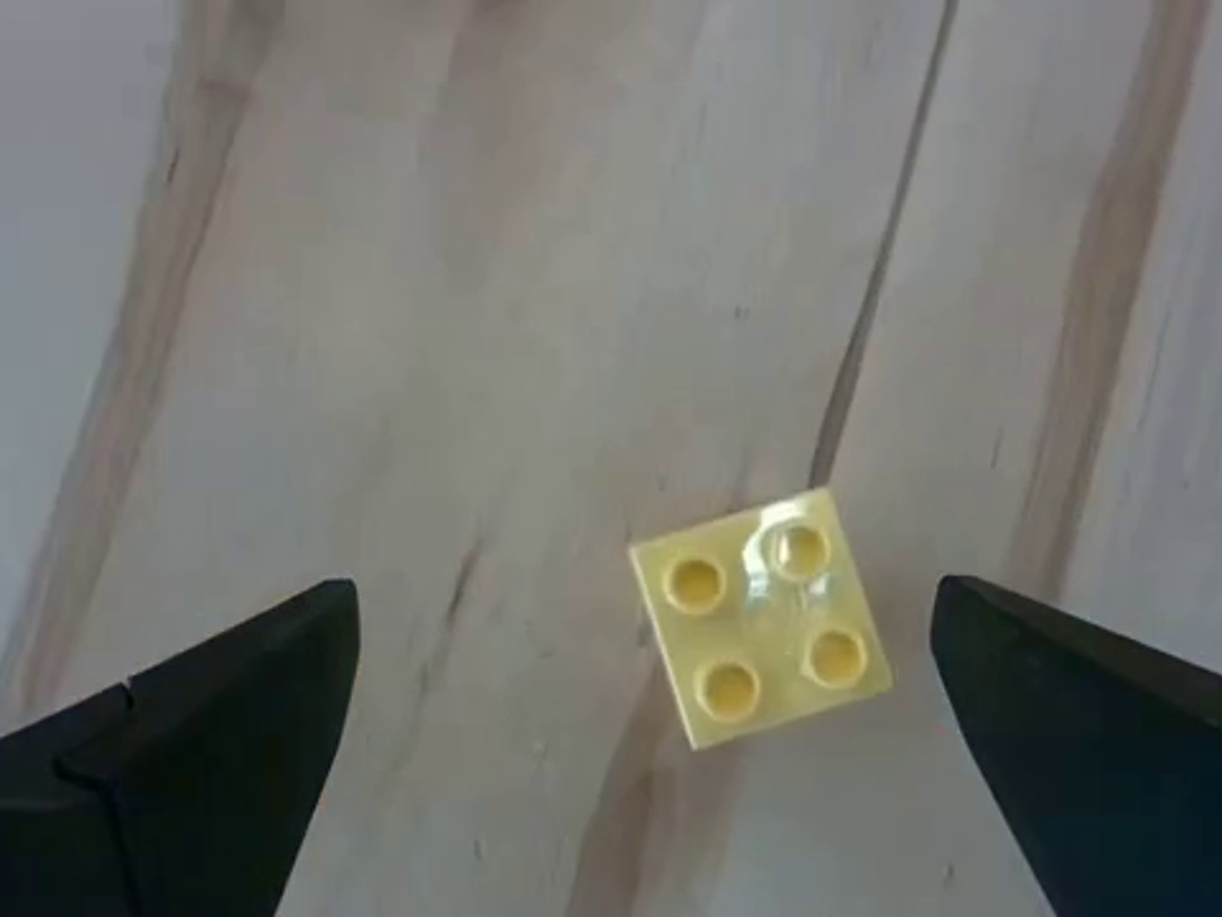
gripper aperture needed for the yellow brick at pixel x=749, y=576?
3.1 cm

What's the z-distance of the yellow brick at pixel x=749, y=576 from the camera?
12.4 cm

